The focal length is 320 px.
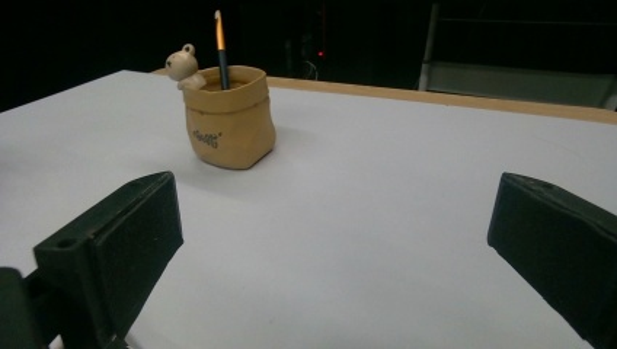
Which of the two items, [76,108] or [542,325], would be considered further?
[76,108]

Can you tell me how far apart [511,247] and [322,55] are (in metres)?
2.07

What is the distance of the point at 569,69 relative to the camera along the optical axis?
1295 mm

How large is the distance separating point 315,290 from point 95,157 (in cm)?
29.3

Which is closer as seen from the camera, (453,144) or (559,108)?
(453,144)

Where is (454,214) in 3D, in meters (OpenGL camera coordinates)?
(0.105, -0.029, -0.226)

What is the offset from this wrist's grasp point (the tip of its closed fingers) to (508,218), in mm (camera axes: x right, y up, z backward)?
(42, -5, 33)

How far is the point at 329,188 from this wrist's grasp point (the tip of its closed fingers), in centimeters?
15.2

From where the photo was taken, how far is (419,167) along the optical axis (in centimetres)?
27.8

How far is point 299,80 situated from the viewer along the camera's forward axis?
0.56 meters

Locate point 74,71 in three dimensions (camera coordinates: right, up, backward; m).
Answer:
(-0.867, 0.381, -1.167)

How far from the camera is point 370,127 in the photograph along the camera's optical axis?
34.8 cm

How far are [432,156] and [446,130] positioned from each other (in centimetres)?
5.7

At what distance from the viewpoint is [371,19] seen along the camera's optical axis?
1555 millimetres

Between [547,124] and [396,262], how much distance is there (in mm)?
253

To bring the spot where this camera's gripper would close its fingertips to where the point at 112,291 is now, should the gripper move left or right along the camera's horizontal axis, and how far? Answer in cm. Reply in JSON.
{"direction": "left", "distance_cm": 4.4}

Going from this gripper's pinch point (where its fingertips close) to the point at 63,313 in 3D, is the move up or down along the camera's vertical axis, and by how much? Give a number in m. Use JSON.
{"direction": "down", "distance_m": 0.017}

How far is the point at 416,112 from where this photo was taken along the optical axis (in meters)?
0.37

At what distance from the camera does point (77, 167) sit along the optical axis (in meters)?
0.32

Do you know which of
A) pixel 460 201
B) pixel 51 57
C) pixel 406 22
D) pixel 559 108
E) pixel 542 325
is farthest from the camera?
pixel 406 22

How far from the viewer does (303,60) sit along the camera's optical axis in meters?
1.96

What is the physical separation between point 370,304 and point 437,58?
5.350 feet

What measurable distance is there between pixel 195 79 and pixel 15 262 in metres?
0.19

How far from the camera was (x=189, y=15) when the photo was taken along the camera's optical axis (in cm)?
144.7

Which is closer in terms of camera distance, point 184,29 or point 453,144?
point 453,144

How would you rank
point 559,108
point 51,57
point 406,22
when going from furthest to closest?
point 406,22 → point 51,57 → point 559,108

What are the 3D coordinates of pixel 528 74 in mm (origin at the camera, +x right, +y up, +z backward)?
(972, 437, -1379)
